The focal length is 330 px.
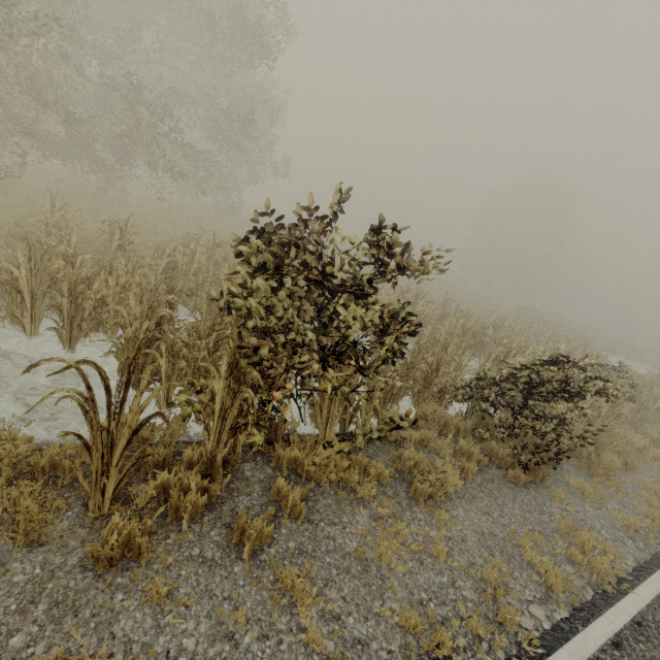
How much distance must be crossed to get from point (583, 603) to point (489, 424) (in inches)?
138

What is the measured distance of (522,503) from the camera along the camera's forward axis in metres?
5.72

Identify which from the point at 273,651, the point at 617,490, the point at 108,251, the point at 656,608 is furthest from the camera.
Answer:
the point at 108,251

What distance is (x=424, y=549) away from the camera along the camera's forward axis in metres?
4.13

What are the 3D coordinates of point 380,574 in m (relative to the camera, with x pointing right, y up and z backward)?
(0.56, -2.73, -3.68)

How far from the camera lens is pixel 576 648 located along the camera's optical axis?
349 centimetres

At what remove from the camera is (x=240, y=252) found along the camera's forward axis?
4.82m

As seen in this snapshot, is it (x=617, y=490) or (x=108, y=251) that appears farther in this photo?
(x=108, y=251)

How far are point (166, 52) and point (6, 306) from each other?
60.2 feet

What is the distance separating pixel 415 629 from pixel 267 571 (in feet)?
5.00

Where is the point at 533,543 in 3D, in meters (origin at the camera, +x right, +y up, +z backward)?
(3.04, -3.19, -4.92)

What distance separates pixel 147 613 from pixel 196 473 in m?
1.36

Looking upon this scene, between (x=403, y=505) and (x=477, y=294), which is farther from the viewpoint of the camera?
(x=477, y=294)

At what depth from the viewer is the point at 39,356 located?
5.62 meters

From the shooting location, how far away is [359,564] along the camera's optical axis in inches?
146

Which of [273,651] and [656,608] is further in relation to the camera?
[656,608]

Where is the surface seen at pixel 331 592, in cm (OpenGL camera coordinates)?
(2, -265, -333)

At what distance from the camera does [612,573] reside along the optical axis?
4617 mm

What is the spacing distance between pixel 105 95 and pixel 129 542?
722 inches

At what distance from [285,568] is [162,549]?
122 cm

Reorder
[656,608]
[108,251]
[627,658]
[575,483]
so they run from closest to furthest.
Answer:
[627,658]
[656,608]
[575,483]
[108,251]

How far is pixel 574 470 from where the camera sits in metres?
7.49
